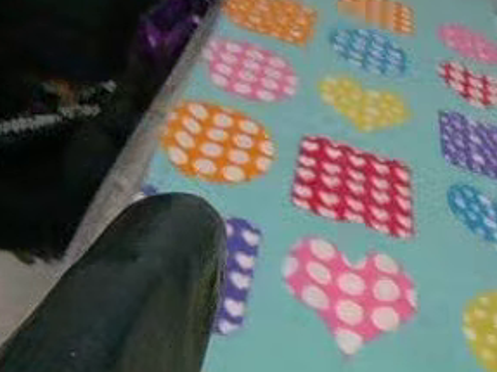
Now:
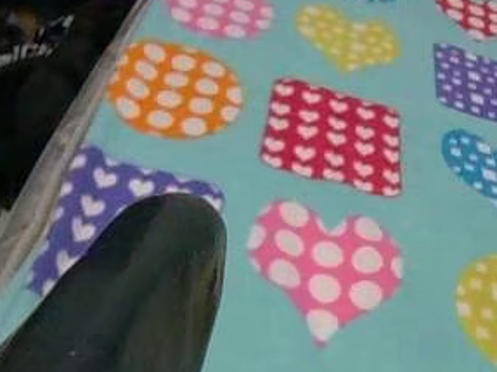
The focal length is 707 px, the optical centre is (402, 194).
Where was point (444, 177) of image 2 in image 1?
[450, 223]
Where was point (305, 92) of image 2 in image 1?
[328, 148]
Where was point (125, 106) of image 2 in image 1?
[175, 154]
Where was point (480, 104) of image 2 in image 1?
[481, 163]
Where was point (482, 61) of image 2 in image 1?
[481, 126]
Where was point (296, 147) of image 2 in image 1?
[322, 194]
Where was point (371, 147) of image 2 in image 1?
[386, 196]
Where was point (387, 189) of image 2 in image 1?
[401, 232]
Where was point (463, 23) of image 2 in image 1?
[464, 93]
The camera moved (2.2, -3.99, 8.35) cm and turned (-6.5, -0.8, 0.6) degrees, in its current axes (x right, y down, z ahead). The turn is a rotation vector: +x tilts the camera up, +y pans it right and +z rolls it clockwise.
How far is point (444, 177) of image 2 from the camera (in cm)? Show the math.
Same point in image 1: (450, 223)
Lens distortion: small
With the camera's turn undone = (450, 223) rotated by (6.5, 0.8, -0.6) degrees = (460, 142)
Disparity in y = 142 − 177 = -35 px
Pixels from centre = 142 − 194 = -52 px
Depth = (focal length × move down − pixels from centre × move ahead) ÷ disparity = (707 × (-3.99) − (-52) × 8.35) ÷ (-35) = (-2820.93 − (-434.2)) ÷ (-35) = -2386.73 ÷ (-35) = 68.2 cm
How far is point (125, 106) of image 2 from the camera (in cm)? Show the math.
Same point in image 1: (175, 154)
Lens distortion: small
With the camera's turn undone = (175, 154) rotated by (6.5, 0.8, -0.6) degrees = (182, 75)
Disparity in x = 182 − 125 = 57 px
Pixels from centre = 182 − 402 = -220 px
Depth = (focal length × move right − pixels from centre × move ahead) ÷ disparity = (707 × 2.2 − (-220) × 8.35) ÷ 57 = (1555.4 − (-1837)) ÷ 57 = 3392.4 ÷ 57 = 59.5 cm
